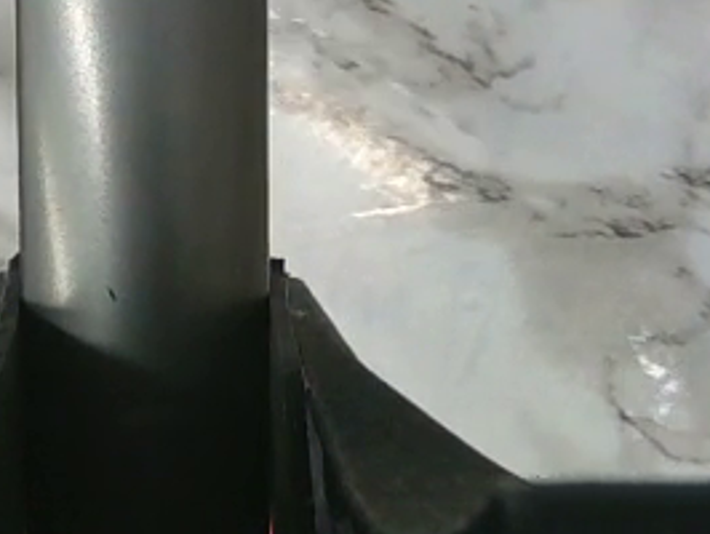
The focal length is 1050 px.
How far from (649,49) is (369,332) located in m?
0.095

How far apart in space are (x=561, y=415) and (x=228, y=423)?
5.95 inches

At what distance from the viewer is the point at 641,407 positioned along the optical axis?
0.257m

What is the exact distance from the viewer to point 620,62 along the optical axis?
0.780ft

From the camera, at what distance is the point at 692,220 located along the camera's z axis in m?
0.243

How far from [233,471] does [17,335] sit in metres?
0.031

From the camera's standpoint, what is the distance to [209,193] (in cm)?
12.1

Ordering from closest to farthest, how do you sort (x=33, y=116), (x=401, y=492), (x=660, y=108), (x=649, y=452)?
(x=401, y=492) → (x=33, y=116) → (x=660, y=108) → (x=649, y=452)

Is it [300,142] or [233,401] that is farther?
[300,142]

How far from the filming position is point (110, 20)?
11.4 centimetres

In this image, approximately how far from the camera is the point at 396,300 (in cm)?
26.8

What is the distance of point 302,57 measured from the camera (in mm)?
257

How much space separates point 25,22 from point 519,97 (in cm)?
14.9

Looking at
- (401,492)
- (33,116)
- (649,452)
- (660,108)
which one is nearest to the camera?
(401,492)

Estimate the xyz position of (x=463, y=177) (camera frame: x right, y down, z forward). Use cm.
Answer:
(2.5, -2.2, 25.5)

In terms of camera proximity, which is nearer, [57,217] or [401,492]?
[401,492]

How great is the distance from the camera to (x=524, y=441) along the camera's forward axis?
268 mm

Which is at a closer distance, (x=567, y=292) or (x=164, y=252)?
(x=164, y=252)

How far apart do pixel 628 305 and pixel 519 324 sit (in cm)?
2.5

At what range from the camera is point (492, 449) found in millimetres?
271

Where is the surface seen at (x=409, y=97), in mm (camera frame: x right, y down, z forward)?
(13, -41, 253)

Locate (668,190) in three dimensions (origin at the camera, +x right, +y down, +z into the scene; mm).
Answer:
(68, -17, 243)
